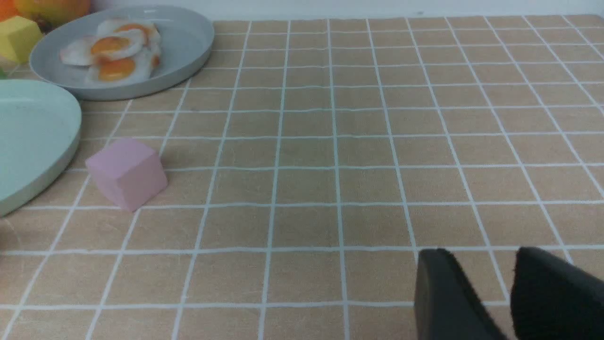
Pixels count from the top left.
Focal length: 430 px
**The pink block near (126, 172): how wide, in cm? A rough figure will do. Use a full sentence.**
The real-world width of the pink block near (126, 172) is close to 5 centimeters.

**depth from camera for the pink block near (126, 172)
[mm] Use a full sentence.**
The pink block near (126, 172) sits 293 millimeters from the camera.

